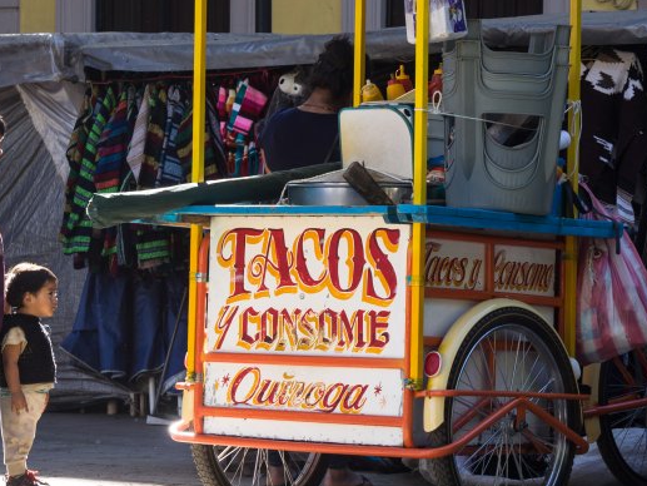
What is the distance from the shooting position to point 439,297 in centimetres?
902

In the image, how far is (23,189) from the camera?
645 inches

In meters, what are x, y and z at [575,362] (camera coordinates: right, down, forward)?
(0.90, 0.43, 9.62)

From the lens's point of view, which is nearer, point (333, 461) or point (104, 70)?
point (333, 461)

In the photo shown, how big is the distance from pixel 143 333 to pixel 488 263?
6.15m

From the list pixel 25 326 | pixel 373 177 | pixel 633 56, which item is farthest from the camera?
pixel 633 56

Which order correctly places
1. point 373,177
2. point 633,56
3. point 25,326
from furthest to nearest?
point 633,56, point 25,326, point 373,177

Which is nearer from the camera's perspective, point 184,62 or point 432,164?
point 432,164

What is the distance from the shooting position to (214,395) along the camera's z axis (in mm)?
9365

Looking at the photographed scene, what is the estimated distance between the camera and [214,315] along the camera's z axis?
946 centimetres

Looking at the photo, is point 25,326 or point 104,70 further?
point 104,70

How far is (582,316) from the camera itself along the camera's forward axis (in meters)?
9.96

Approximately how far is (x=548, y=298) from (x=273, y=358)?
1.19m

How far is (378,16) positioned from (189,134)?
733cm

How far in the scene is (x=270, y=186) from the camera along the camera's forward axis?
381 inches

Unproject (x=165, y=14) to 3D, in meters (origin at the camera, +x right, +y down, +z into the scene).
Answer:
(-1.40, -2.03, 24.10)

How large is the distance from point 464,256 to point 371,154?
744 mm

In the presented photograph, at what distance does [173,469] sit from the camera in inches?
481

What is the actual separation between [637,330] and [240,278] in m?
1.57

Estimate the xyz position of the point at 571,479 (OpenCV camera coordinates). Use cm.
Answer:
(100, 96, 1096)

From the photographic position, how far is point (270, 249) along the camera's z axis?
30.3 feet

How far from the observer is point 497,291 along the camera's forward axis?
9.43 meters

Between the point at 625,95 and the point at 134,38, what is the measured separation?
305cm
